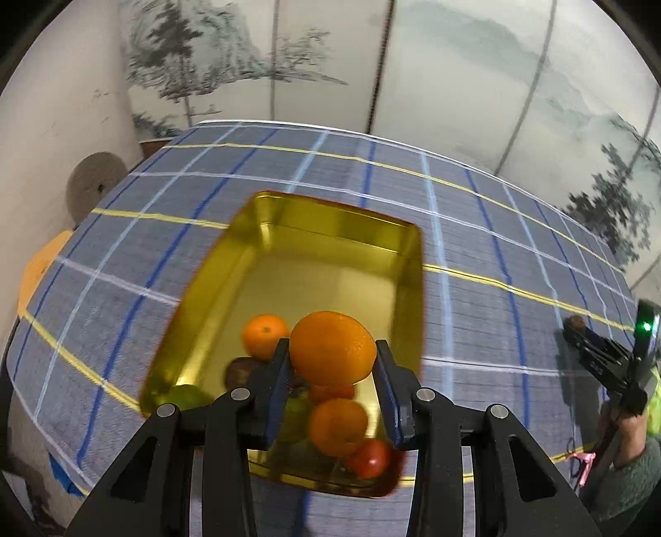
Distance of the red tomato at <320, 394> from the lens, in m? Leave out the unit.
0.160
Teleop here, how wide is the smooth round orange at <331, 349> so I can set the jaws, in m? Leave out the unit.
0.035
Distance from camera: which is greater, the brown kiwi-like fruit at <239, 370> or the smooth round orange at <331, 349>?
brown kiwi-like fruit
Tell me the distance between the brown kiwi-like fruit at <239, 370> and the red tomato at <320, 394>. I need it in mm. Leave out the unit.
58
